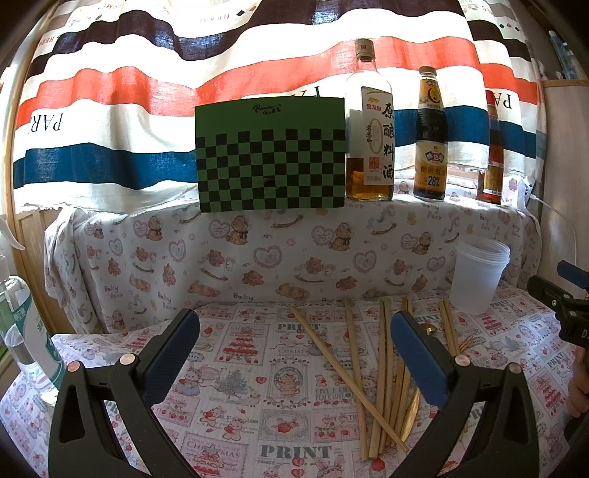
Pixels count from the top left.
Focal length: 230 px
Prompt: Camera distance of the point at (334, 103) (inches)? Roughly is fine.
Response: approximately 8 in

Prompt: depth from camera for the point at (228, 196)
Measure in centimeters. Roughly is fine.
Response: approximately 25 cm

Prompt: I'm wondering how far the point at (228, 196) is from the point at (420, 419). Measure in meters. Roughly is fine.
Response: approximately 0.31 m

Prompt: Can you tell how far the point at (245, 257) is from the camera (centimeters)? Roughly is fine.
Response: approximately 29 cm

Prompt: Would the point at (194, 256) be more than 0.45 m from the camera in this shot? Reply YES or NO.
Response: NO

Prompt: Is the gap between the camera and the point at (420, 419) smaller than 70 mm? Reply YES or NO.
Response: NO

